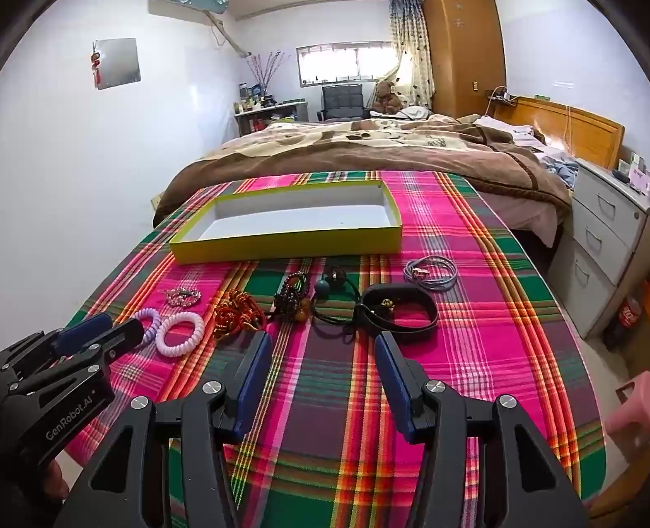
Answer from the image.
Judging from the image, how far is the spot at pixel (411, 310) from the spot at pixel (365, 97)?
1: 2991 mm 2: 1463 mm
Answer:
1
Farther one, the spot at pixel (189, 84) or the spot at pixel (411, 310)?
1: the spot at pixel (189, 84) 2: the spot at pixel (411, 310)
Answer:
1
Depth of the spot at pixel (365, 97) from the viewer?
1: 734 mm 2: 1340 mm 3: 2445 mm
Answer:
3
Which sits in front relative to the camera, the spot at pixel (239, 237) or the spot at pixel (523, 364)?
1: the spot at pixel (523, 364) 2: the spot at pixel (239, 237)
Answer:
1
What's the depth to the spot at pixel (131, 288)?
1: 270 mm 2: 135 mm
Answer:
1
